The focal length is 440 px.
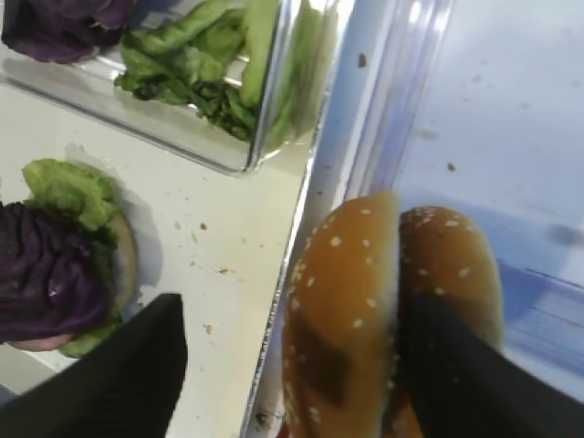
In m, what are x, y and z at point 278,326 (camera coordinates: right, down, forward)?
(-0.008, 0.062, 0.230)

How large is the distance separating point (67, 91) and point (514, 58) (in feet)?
0.755

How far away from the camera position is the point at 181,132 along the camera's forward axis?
0.234m

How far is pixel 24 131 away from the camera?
0.279m

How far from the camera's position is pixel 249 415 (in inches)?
10.05

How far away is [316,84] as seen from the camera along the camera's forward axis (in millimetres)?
199

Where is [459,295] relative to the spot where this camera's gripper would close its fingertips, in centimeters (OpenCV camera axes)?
(4.6, -0.8, 0.4)

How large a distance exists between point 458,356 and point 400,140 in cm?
12.4

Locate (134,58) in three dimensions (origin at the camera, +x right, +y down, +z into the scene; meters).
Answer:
(-0.073, -0.067, 0.205)

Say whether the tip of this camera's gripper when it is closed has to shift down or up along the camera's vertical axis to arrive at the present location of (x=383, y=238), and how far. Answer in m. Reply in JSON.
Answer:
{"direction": "up", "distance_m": 0.024}

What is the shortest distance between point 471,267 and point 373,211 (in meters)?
0.031

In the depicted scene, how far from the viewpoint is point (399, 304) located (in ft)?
0.389

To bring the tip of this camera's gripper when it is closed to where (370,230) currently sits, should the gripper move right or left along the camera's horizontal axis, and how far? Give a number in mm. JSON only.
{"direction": "right", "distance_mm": 22}

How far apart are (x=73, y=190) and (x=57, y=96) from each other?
57 mm

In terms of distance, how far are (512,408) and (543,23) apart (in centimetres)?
14.9

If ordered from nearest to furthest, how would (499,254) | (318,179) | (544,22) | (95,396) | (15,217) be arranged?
(95,396) → (544,22) → (499,254) → (318,179) → (15,217)

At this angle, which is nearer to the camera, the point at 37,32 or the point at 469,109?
the point at 469,109

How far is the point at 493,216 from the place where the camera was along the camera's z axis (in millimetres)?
186

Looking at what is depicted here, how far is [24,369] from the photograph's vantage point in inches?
12.76

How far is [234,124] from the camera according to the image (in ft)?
0.656

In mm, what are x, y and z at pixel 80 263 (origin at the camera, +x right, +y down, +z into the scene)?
(-108, 29, 226)

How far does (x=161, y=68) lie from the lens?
207 millimetres

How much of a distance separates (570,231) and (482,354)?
11.7 cm

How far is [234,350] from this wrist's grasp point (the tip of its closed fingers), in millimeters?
148

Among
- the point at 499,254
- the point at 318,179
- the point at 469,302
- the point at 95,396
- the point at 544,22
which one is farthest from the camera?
the point at 318,179

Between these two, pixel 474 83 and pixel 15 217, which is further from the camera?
pixel 15 217
